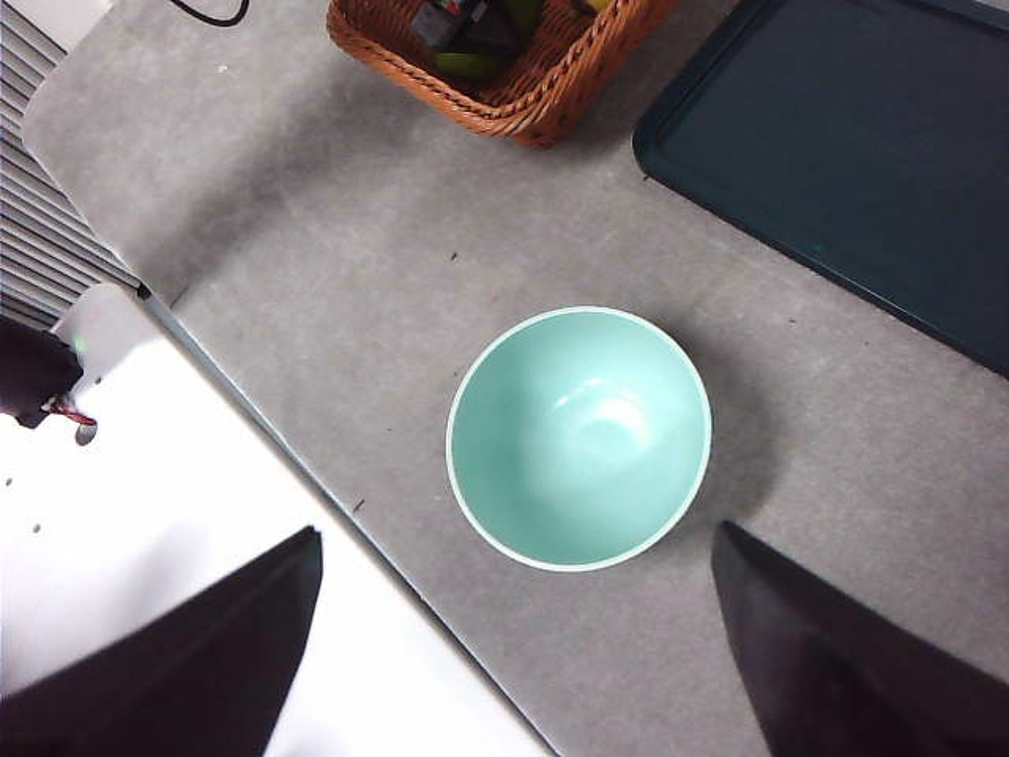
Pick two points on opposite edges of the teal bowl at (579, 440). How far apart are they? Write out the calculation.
Actual size ≈ 11.9 cm
Edge pixels: (446, 438), (710, 438)
Apparent size = 710 - 446 = 264 px
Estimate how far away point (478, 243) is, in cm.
43.5
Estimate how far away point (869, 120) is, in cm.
37.1
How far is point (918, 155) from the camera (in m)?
0.355
